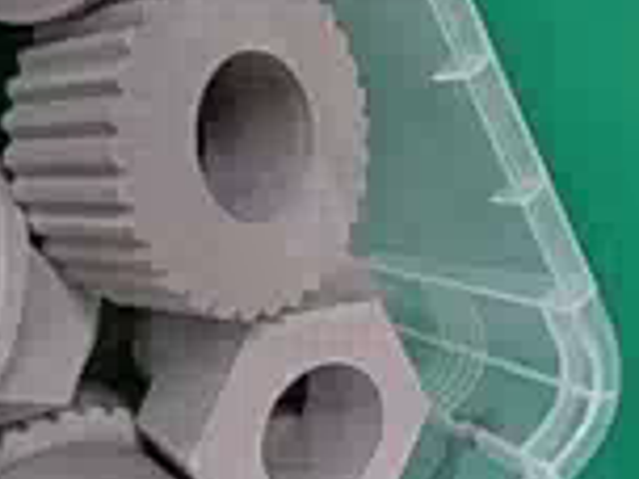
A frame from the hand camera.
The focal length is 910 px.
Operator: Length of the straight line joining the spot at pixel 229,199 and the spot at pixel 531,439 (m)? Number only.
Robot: 0.145
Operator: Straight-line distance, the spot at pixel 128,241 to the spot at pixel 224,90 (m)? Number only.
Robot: 0.082
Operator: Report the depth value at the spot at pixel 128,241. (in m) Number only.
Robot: 0.238
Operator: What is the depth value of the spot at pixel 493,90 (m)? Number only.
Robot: 0.282
